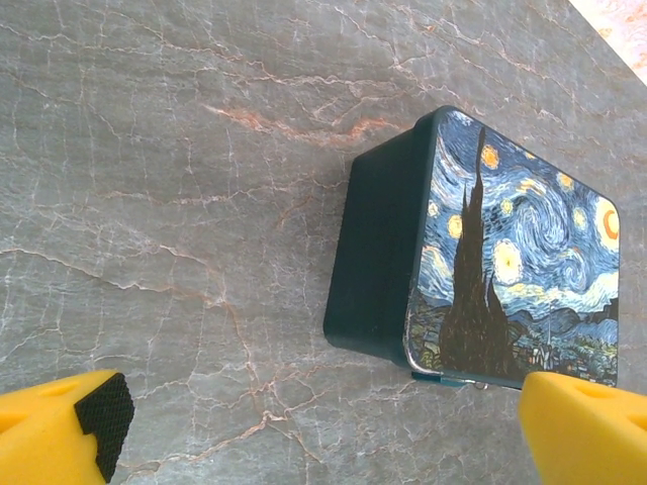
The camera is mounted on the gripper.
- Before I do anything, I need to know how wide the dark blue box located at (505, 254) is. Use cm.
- 12.7 centimetres
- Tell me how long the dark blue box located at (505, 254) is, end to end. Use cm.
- 18.3 centimetres
